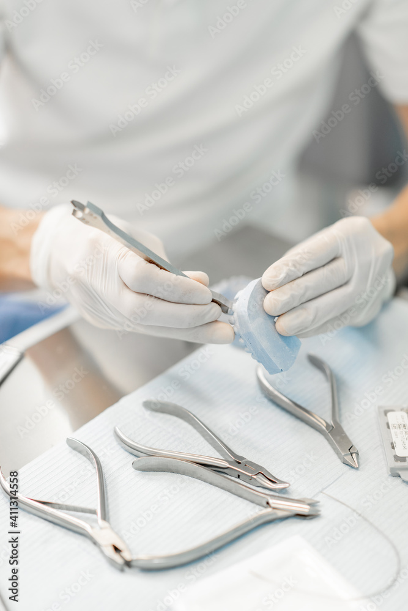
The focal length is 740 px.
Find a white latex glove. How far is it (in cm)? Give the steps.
Pixel: (122, 281)
Edge pixels: (33, 239), (232, 336)
Span in the image = √((232 - 33)² + (336 - 239)²) = 221 px
Actual span ≈ 15.5 cm
Distance from the camera = focal length × actual span / span in the image = 740 × 15.5 / 221 = 51.9 cm
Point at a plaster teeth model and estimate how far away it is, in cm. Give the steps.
Pixel: (261, 330)
Edge pixels: (239, 291), (284, 371)
Span in the image = √((284 - 239)² + (371 - 291)²) = 92 px
Actual span ≈ 6.0 cm
Distance from the camera = focal length × actual span / span in the image = 740 × 6.0 / 92 = 48.3 cm
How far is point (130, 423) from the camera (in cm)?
49.8
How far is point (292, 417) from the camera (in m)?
0.500
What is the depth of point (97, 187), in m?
0.687
